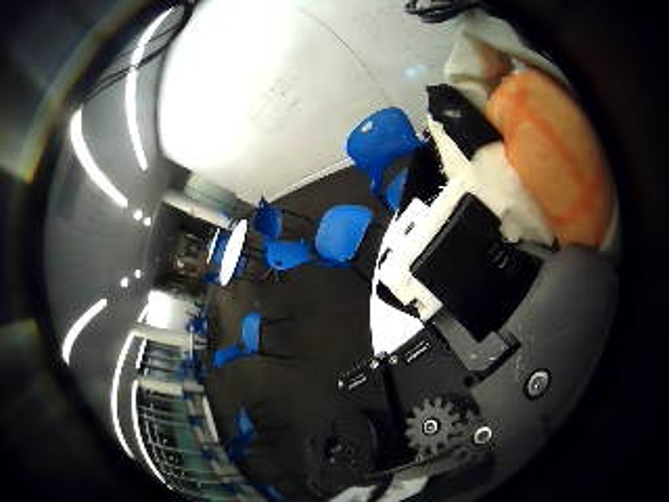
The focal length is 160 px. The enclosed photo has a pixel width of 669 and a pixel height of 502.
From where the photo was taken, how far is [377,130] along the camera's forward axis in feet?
2.507

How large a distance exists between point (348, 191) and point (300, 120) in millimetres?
1131

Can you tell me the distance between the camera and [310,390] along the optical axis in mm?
1304

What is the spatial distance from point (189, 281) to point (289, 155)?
568.7 cm

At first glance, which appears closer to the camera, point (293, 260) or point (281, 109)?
point (293, 260)

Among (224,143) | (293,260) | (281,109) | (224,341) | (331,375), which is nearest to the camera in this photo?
(293,260)

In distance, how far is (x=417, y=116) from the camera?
1.188m

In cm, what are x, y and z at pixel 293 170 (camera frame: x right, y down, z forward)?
(-65.5, -135.7, 256.5)

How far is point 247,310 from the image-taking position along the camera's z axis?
2682 millimetres

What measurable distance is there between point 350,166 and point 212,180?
3.442 metres

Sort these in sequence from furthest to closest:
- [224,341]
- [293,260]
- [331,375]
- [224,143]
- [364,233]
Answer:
[224,341], [224,143], [331,375], [364,233], [293,260]

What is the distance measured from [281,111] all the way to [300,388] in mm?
3294

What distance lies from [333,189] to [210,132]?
234.4 cm

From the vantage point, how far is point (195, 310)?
4233 millimetres

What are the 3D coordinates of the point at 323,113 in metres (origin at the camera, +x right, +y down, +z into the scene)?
(-0.092, -1.561, 1.483)

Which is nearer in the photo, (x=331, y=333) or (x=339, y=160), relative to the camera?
(x=331, y=333)

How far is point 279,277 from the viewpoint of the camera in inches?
93.43

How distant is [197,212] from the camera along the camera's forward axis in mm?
3979

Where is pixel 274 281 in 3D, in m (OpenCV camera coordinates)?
(-0.905, 0.553, 2.429)

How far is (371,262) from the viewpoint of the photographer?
143.6cm

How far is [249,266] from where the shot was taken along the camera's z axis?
10.714 feet

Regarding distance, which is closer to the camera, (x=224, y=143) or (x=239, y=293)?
(x=224, y=143)

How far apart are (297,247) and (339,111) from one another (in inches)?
63.95
